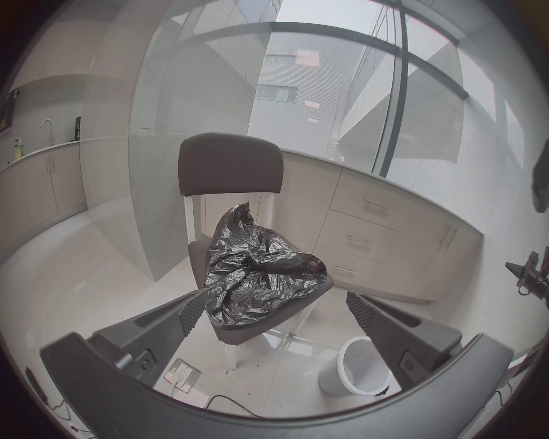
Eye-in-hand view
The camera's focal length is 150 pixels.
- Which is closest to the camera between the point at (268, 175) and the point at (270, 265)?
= point at (270, 265)
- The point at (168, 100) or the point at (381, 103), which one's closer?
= point at (168, 100)
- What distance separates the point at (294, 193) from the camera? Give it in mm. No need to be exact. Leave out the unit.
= 770
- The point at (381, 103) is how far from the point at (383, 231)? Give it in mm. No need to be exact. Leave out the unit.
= 988
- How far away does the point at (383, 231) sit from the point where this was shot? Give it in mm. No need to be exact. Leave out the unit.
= 704
